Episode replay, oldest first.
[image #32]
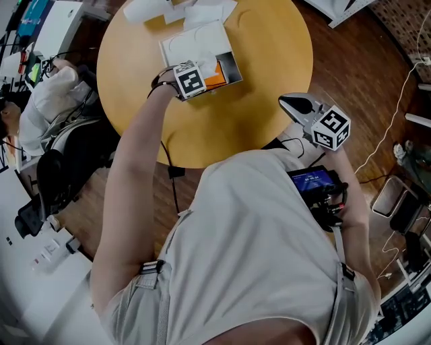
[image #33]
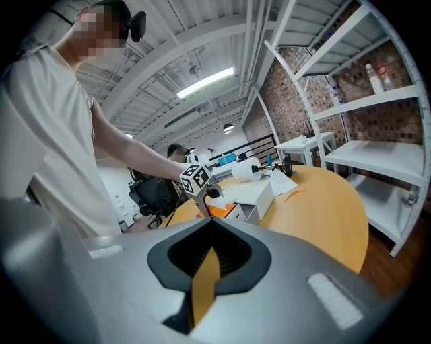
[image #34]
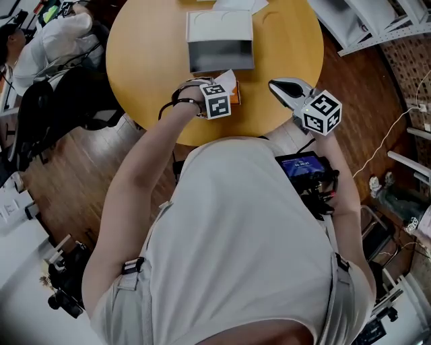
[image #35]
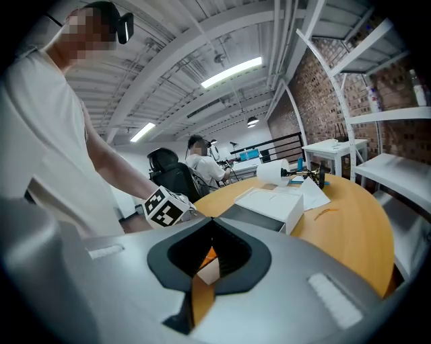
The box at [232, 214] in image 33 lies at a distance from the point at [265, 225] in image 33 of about five inches.
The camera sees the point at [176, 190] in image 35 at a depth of thirty-two inches.
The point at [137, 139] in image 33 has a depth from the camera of one hundred thirty-one inches.
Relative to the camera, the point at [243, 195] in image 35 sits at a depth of seventeen inches.
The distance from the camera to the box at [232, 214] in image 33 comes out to eleven inches.
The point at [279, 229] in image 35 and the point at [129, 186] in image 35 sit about seventeen inches from each other.
